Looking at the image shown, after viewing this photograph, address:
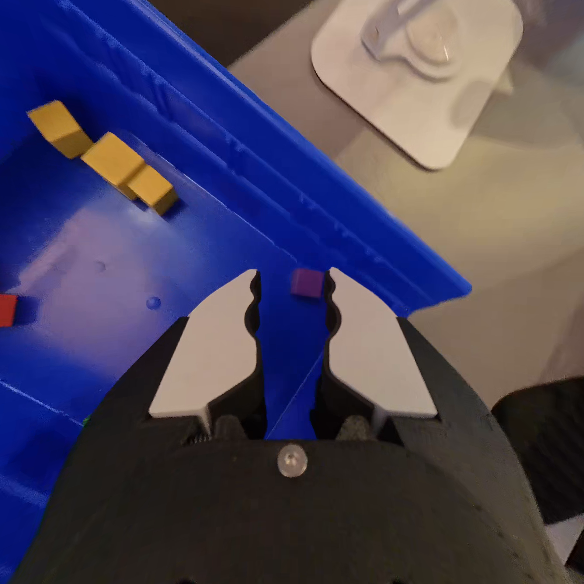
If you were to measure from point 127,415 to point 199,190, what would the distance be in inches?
6.72

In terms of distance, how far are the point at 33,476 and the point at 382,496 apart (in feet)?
0.587

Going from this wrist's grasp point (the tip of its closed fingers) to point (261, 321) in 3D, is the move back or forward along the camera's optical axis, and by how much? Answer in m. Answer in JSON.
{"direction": "forward", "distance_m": 0.053}

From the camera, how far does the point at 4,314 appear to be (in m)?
0.153

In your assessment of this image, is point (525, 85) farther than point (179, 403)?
Yes

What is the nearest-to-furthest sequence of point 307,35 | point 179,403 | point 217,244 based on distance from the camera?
point 179,403, point 217,244, point 307,35

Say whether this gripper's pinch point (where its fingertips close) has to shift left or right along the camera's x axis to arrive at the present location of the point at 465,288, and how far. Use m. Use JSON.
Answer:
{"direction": "right", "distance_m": 0.083}

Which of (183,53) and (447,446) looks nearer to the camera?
(447,446)

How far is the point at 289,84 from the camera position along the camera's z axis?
0.694 feet

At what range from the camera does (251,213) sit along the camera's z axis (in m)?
0.178

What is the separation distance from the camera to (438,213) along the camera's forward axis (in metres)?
0.240

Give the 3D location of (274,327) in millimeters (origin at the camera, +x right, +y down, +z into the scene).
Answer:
(-14, 29, 198)

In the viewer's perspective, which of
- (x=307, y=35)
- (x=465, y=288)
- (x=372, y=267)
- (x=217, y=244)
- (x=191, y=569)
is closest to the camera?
(x=191, y=569)

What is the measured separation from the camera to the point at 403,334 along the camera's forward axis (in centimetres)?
8.4

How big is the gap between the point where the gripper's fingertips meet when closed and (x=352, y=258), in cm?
4.0

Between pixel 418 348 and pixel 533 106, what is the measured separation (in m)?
0.373

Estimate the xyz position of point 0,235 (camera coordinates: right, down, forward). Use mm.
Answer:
(-191, -37, 161)

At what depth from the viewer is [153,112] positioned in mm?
140

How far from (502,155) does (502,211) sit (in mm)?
61

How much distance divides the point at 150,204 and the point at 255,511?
178 millimetres

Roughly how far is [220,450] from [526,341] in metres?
0.334

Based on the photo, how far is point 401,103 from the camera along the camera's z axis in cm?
23.1

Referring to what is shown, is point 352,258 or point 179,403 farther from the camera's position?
point 352,258

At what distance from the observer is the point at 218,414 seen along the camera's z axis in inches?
2.52

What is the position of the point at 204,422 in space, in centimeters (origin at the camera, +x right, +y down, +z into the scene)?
(-2.2, 3.3, 6.2)

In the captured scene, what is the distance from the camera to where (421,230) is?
23.5 cm

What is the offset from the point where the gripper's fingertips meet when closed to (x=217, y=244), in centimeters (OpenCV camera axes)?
(-5.9, -2.7, 4.8)
